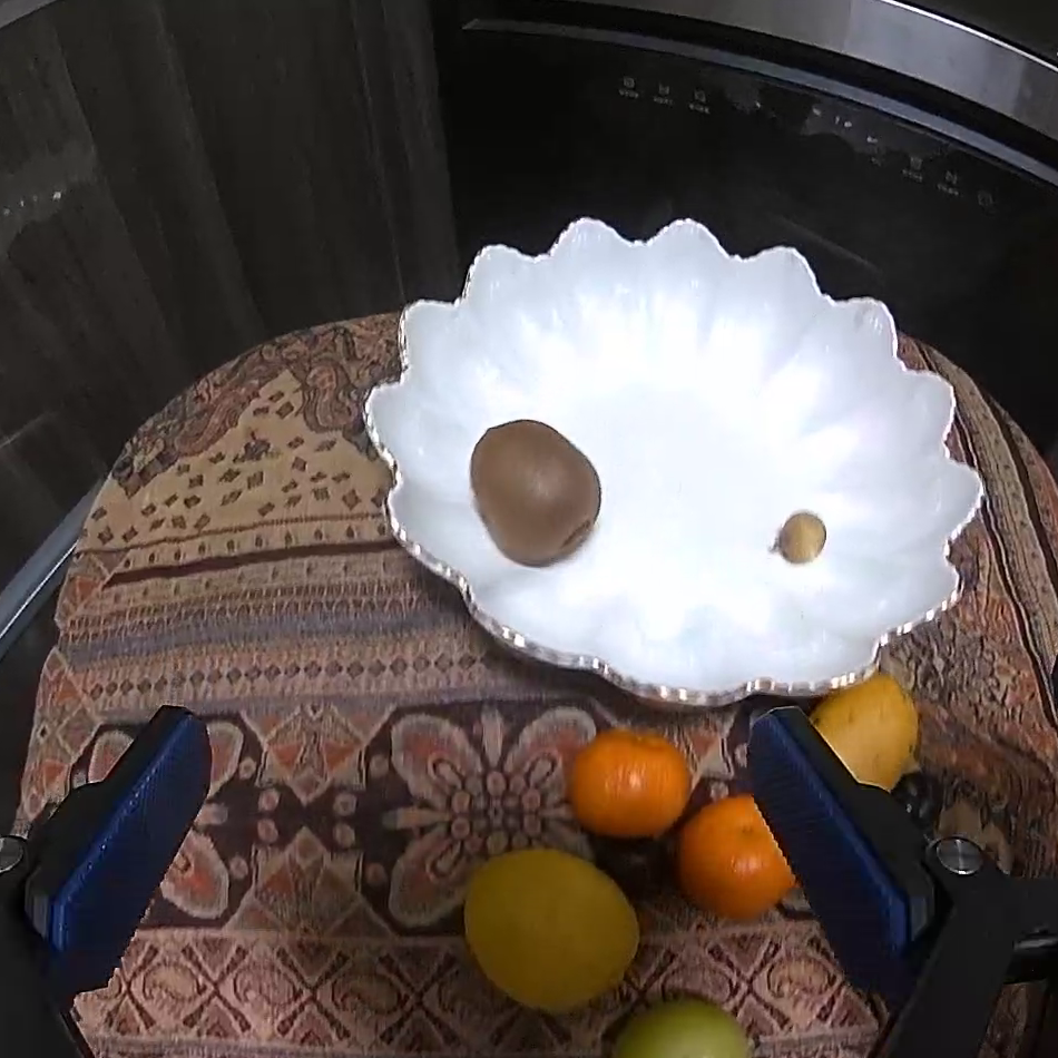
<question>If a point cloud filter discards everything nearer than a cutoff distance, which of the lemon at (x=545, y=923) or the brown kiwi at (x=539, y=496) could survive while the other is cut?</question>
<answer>the brown kiwi</answer>
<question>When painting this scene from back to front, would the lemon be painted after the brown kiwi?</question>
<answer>yes</answer>
